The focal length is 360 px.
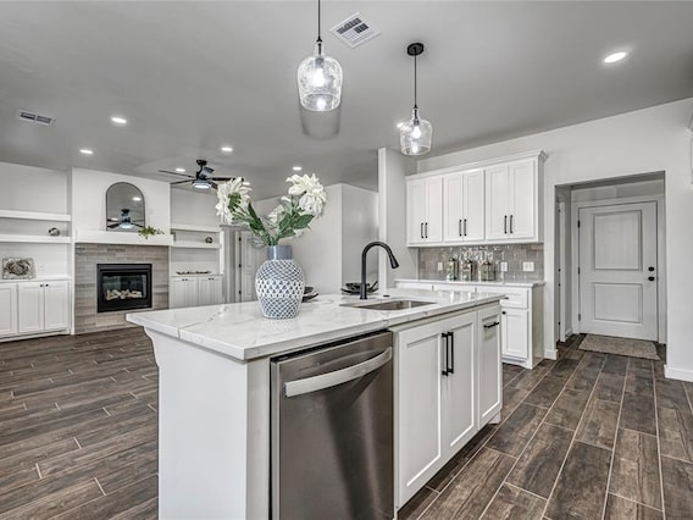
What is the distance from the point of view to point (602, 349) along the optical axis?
4.71 meters

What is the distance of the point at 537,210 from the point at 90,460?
4.65 m

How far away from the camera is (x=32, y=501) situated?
1.68 meters

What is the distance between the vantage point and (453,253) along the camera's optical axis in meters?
5.24

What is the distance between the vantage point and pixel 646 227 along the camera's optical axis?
5.19 meters

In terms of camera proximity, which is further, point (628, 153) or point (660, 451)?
point (628, 153)

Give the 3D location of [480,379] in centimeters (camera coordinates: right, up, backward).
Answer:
(81, -73, -223)

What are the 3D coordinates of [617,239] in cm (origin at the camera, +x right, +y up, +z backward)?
(394, 29, -540)

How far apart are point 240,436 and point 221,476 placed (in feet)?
0.67

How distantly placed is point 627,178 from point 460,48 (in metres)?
2.75

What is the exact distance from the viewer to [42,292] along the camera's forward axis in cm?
533

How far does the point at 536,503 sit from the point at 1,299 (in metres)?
6.70

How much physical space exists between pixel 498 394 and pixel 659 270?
4.19 m

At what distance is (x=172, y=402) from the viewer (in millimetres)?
1323

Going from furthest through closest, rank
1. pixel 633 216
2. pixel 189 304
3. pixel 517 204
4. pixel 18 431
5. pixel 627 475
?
pixel 189 304, pixel 633 216, pixel 517 204, pixel 18 431, pixel 627 475

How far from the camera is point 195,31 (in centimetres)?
241

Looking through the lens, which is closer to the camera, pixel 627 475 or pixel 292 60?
pixel 627 475

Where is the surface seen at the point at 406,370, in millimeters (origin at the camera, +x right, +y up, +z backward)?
(262, -485, -1588)

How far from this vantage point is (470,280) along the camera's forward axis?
492cm

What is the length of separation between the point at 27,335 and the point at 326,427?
6.25 meters

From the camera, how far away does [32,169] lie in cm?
570

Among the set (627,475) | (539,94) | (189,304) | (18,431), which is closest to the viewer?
(627,475)

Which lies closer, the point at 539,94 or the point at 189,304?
the point at 539,94
